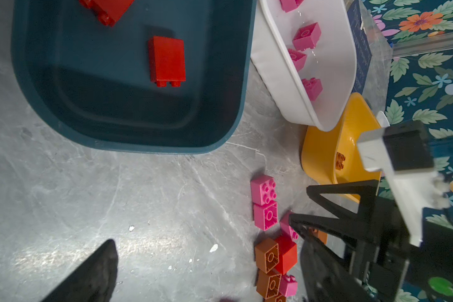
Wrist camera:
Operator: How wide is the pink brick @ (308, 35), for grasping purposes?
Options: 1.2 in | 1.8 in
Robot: 1.8 in
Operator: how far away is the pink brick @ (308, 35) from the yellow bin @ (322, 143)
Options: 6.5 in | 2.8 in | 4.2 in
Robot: 6.5 in
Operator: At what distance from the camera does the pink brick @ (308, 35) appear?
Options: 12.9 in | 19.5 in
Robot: 12.9 in
